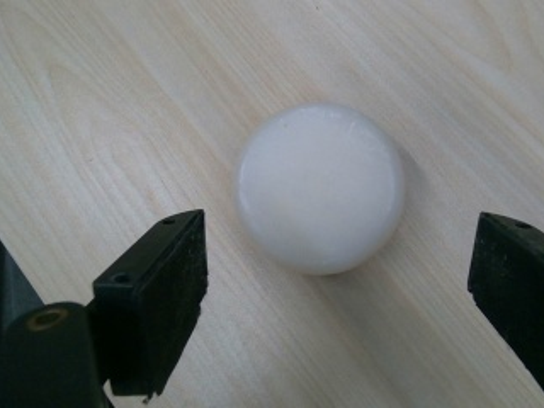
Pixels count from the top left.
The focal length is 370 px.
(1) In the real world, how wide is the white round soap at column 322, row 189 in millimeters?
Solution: 61mm
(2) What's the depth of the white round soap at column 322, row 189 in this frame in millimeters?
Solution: 131mm
